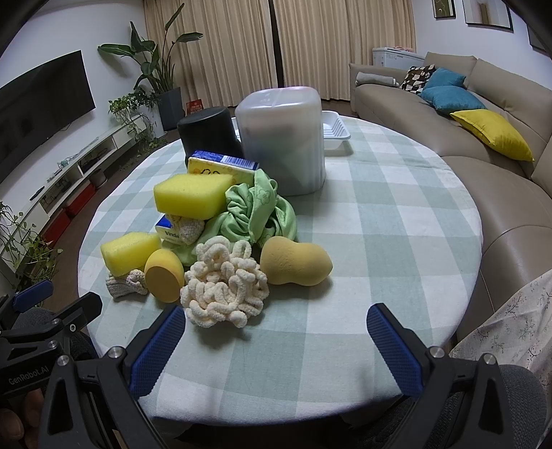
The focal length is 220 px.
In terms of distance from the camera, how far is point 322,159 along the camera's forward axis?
0.853 feet

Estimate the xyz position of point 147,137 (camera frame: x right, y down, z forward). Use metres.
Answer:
(-1.436, -1.016, 2.052)

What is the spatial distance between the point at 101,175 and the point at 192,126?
210.2 cm

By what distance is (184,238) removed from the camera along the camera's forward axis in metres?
0.19

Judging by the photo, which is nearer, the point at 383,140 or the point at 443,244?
the point at 443,244

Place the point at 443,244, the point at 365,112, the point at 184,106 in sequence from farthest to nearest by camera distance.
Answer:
1. the point at 184,106
2. the point at 365,112
3. the point at 443,244

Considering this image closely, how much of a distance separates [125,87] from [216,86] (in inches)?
49.57

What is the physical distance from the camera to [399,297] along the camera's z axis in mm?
161

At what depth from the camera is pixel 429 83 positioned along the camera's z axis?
1.15 meters

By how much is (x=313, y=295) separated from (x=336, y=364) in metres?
0.06

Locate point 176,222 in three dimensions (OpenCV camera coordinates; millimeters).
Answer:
(-97, -4, 201)

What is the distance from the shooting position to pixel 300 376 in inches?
5.01

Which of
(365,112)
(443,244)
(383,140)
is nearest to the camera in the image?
(443,244)

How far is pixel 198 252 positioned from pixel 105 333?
0.15 m

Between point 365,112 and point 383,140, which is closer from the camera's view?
point 383,140

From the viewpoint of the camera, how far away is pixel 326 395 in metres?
0.11

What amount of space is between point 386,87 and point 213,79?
223.6cm

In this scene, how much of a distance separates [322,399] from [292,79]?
3.09 meters

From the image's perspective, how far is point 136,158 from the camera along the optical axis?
1.89 metres

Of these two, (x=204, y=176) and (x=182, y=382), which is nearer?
(x=182, y=382)

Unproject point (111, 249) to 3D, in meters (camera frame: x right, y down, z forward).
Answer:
(-0.171, 0.023, 0.183)

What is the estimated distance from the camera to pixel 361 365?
4.96 inches

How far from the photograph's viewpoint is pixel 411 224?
0.728 ft
